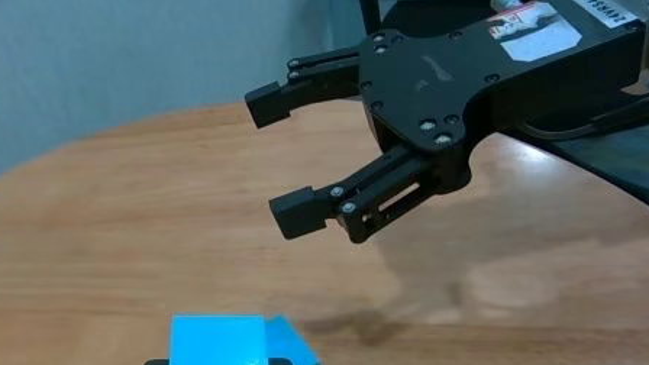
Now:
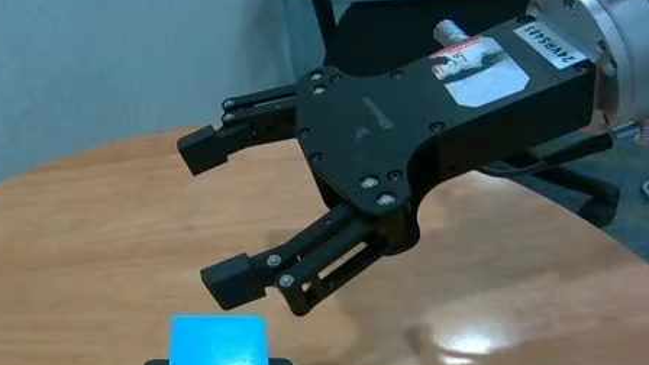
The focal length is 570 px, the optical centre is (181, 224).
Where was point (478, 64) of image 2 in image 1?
[533, 25]
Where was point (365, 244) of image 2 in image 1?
[419, 184]
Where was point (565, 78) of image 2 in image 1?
[616, 36]
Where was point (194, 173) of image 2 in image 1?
[258, 126]
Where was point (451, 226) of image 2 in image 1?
[494, 196]
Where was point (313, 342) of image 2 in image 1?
[358, 293]
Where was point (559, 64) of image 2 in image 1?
[611, 24]
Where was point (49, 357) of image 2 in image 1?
[108, 299]
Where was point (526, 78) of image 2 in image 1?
[578, 37]
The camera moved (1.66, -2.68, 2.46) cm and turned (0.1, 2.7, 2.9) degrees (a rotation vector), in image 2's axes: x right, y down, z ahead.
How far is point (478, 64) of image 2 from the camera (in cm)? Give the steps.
Match in image 1: (533, 25)
Lens distortion: small
Corrected for the turn = (533, 25) rotated by (-0.1, -2.7, -2.9) degrees = (487, 15)
Shift in y = 15 - 64 = -49 px
Pixels from centre = 15 - 224 = -209 px
Depth = (focal length * move down - pixels from centre * move ahead) / shift = (570 * (-2.68) - (-209) * 2.46) / (-49) = (-1527.6 - (-514.14)) / (-49) = -1013.46 / (-49) = 20.7 cm
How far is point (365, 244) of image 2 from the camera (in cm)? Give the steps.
Match in image 1: (419, 184)
Lens distortion: small
Corrected for the turn = (419, 184) rotated by (-0.1, -2.7, -2.9) degrees = (386, 175)
Shift in y = 175 - 244 = -69 px
Pixels from centre = 175 - 224 = -49 px
Depth = (focal length * move down - pixels from centre * move ahead) / shift = (570 * (-2.68) - (-49) * 2.46) / (-69) = (-1527.6 - (-120.54)) / (-69) = -1407.06 / (-69) = 20.4 cm
